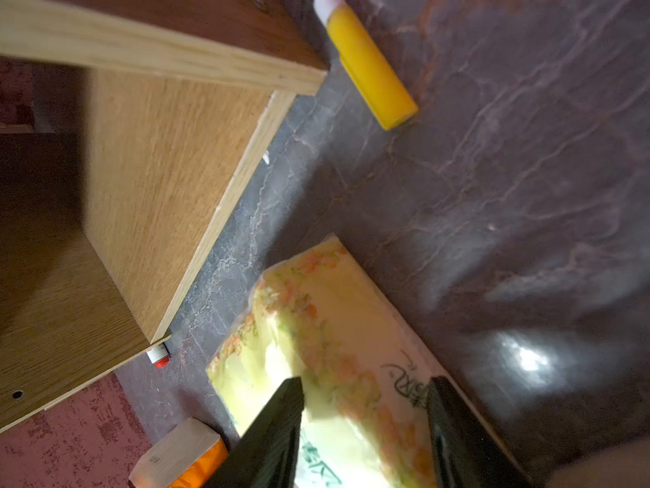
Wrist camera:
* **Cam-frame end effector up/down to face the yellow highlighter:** up
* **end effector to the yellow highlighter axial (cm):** 4.1
